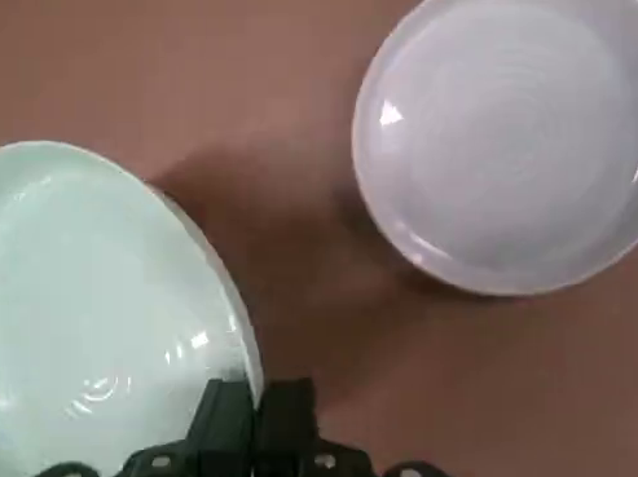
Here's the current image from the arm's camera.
Less than 100mm between the lens and the surface at (497, 74)? True or false? false
distance from camera to the surface at (176, 25)? 314mm
How far into the scene is the surface at (145, 137), counting from the camera? 324mm
What's the z-distance of the surface at (271, 335) from the camera? 334mm
